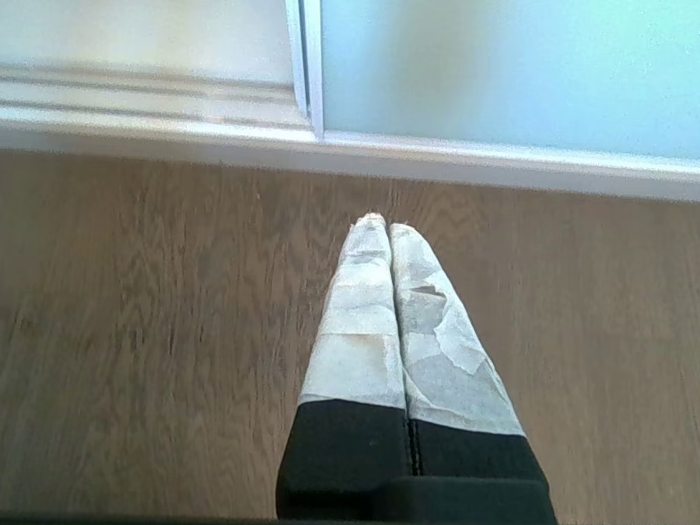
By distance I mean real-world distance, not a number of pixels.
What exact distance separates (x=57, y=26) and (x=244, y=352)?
1.803 feet

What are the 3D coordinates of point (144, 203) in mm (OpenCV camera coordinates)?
(-296, -85, 715)

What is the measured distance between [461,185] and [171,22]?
1.609 feet

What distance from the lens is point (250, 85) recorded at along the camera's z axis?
708 millimetres

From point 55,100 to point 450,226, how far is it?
1.912ft

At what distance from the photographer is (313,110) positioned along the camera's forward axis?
0.63 meters

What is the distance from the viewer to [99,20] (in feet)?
2.38

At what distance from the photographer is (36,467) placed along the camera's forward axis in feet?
1.96

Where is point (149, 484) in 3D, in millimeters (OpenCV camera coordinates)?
(-243, 270, 599)

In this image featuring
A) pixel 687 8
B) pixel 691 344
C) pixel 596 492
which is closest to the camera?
pixel 687 8

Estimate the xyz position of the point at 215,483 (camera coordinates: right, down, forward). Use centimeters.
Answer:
(-16.4, 26.9, 60.3)

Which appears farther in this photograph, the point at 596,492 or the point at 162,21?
the point at 162,21

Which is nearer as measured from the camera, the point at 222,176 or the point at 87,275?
the point at 87,275

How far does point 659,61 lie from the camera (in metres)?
0.53

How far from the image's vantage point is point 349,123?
0.65 m

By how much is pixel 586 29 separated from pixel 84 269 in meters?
0.67

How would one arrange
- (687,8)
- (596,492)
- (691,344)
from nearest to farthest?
(687,8)
(596,492)
(691,344)

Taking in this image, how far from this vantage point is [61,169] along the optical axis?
726 mm

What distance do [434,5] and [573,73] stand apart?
0.18 m

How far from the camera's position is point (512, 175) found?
72.7cm

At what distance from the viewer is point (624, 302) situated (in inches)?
27.79

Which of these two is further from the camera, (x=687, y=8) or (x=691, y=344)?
(x=691, y=344)

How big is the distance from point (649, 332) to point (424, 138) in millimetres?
409
